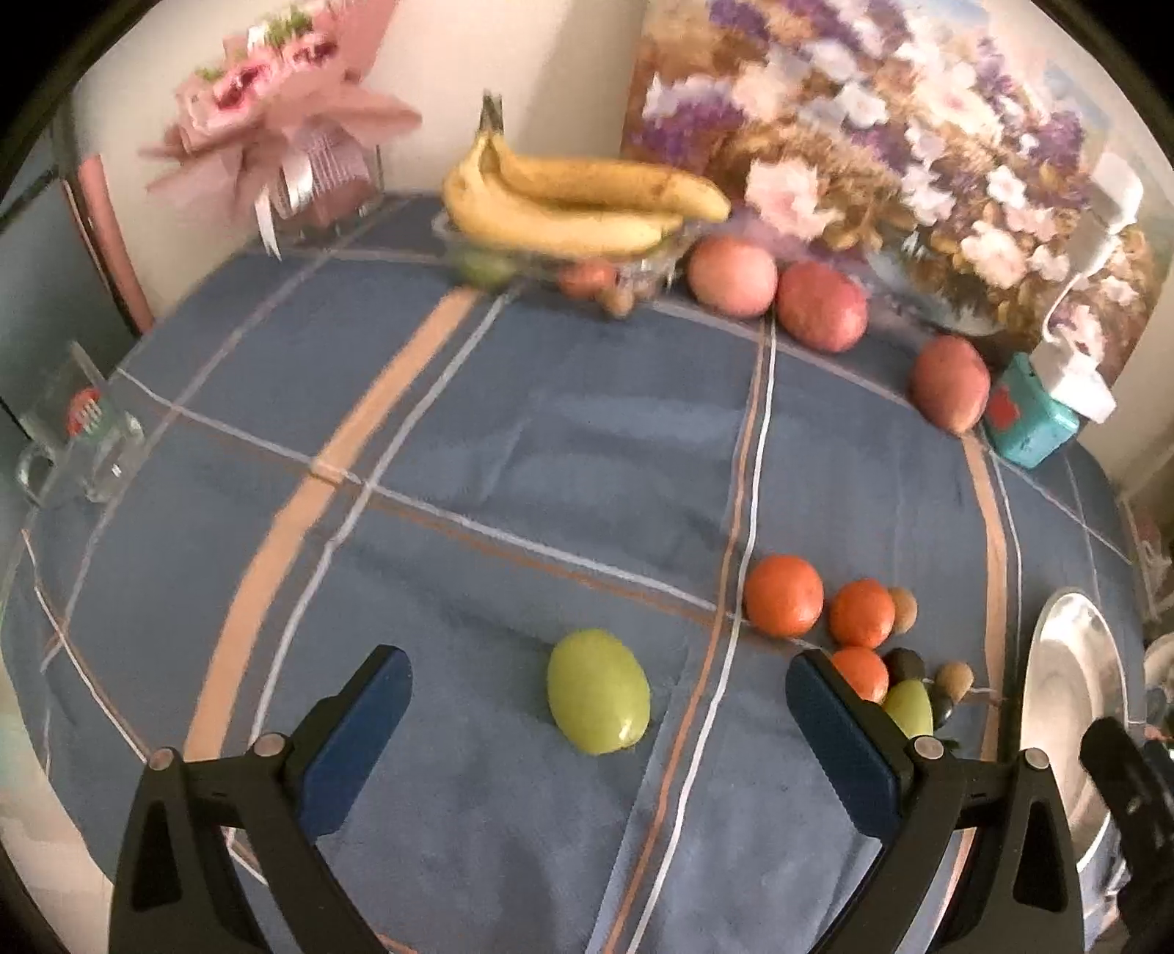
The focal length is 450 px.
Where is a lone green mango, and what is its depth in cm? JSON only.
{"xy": [599, 690], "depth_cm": 15.0}
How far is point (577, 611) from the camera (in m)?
0.19
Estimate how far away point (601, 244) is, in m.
0.25
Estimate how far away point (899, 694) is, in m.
0.16
